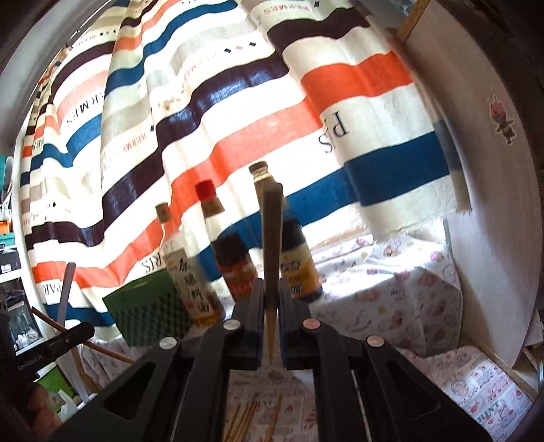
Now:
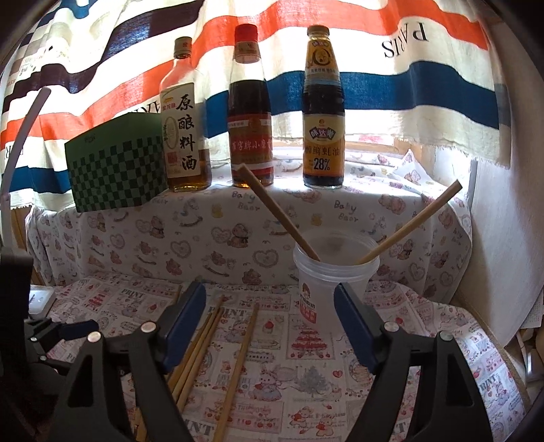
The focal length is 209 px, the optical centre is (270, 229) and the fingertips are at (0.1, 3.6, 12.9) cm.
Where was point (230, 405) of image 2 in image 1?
out of view
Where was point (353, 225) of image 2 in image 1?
[337, 325]
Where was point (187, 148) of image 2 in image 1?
[198, 298]
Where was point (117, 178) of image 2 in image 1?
[155, 327]
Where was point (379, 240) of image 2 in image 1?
[366, 325]
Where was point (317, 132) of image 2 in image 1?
[286, 266]
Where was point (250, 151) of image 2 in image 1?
[243, 292]
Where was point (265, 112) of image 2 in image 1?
[244, 256]
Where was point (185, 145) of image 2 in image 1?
[195, 296]
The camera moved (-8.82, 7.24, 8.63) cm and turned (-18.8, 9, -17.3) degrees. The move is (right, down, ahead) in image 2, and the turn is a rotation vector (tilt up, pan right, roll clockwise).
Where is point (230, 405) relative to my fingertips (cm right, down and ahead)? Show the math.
In image 1: out of view, so can't triangulate
Estimated depth ≈ 13.9 cm
Right of the camera ≈ -3.7 cm
Down from the camera ≈ 16.3 cm
From the fingertips = (right, down, depth) - fingertips = (-3.7, 16.3, 13.9) - (0.1, 3.6, 12.9) = (-3.8, 12.7, 1.0) cm
Between the fingers? no
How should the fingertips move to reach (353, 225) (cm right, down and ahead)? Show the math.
In image 1: (337, 325)
Lens distortion: large, but it has little effect on this depth
With the camera's turn undone = (337, 325) rotated by (18.8, -9, 17.3) degrees = (280, 259)
Parallax in x = 280 - 353 = -73 px
Pixels from centre = 280 - 270 = 10 px
Depth = (focal length × move right - pixels from centre × move ahead) / parallax = (209 × (-8.82) - 10 × 8.63) / (-73) = (-1843.38 - 86.3) / (-73) = -1929.68 / (-73) = 26.4 cm
Right of the camera ≈ 11.1 cm
Down from the camera ≈ -0.5 cm
From the fingertips = (right, down, depth) - fingertips = (11.1, -0.5, 26.4) - (0.1, 3.6, 12.9) = (11.0, -4.1, 13.5) cm
Between the fingers? no
